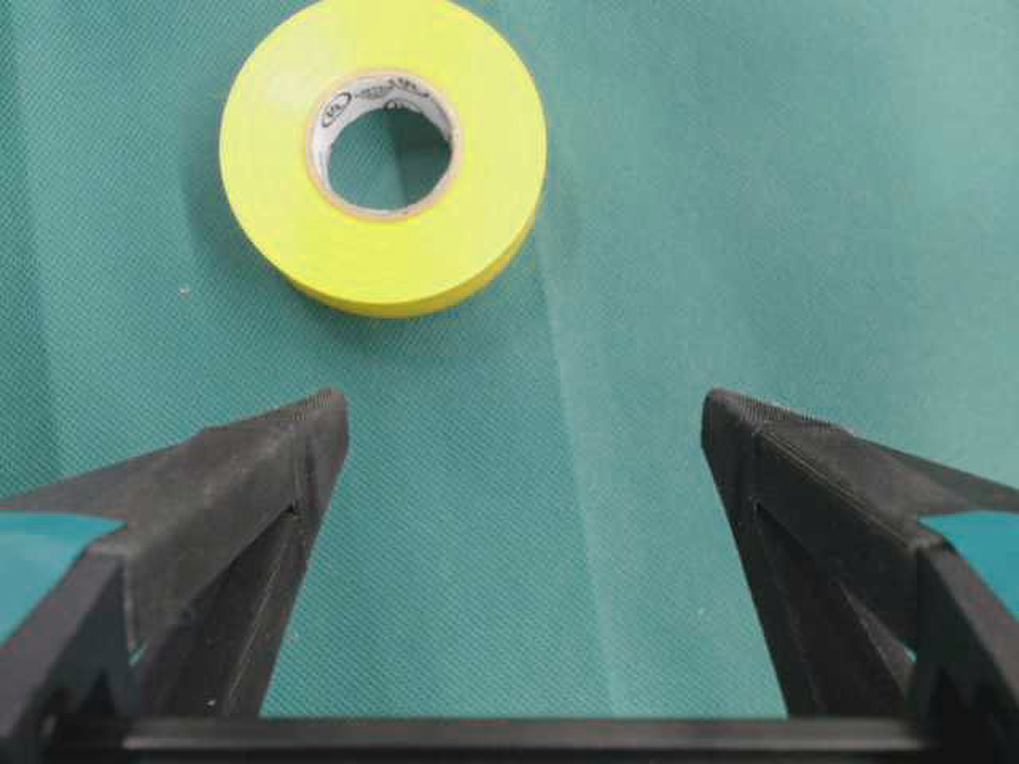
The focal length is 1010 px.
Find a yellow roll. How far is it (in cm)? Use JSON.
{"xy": [341, 59], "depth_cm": 23.3}
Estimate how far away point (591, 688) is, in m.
0.232
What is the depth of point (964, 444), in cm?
24.0
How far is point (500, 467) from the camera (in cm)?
23.9
